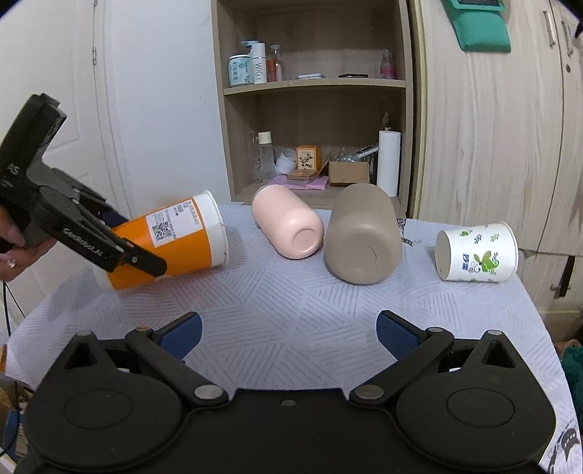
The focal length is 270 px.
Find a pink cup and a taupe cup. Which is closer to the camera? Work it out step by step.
Pink cup: pixel (294, 229), depth ~ 27.6 cm
Taupe cup: pixel (363, 249), depth ~ 23.2 cm
Comparison: 23.2 < 27.6
Closer to the camera: taupe cup
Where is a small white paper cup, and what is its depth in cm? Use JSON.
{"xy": [480, 252], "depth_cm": 21.5}
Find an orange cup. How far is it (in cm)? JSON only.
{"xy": [185, 232], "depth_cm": 22.6}
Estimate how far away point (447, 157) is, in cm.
48.2
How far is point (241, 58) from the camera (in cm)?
56.1
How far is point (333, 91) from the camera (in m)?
0.762
